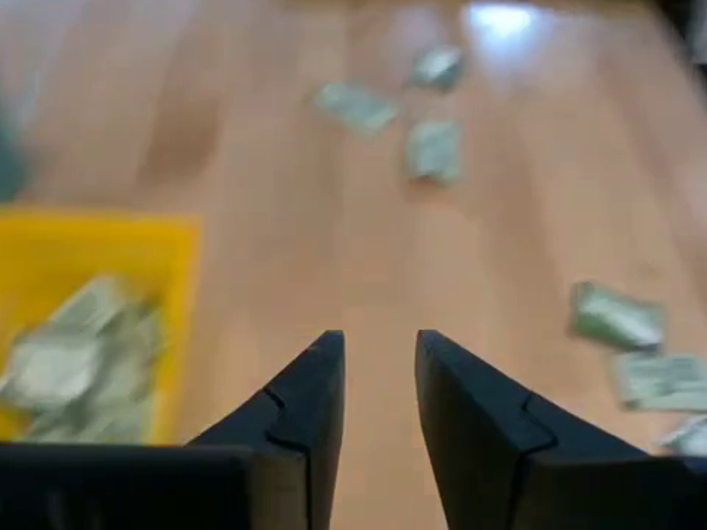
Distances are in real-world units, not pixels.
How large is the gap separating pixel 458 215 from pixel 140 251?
20.5cm

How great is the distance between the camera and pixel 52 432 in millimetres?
203

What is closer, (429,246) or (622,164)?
(429,246)

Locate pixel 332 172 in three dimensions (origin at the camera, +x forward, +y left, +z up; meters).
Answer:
(0.336, 0.016, 0.065)

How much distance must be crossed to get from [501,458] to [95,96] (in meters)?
0.383

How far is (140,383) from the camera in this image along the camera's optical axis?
22.6cm

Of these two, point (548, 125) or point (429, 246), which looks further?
point (548, 125)

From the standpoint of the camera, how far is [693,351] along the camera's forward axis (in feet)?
0.987

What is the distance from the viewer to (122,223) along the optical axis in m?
0.228

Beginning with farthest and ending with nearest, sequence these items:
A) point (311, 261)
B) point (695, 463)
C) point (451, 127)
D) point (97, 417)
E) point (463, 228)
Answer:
point (451, 127), point (463, 228), point (311, 261), point (97, 417), point (695, 463)

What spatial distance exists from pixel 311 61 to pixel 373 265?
205mm

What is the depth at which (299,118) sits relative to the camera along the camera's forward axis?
36.1 centimetres

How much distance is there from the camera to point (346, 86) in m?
0.389

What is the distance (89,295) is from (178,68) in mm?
224

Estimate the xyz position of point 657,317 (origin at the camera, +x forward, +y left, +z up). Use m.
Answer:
(0.310, -0.190, -0.033)

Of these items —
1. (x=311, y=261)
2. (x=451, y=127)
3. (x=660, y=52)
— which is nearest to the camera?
(x=311, y=261)

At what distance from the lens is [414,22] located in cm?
45.2

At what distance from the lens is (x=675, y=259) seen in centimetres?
34.0

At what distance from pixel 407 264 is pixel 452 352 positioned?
0.698 ft

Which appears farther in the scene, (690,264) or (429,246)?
(690,264)

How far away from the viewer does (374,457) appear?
9.34 inches

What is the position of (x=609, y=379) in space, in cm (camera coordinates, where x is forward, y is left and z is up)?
(28.1, -14.6, -6.6)

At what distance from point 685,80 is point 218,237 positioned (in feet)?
1.497
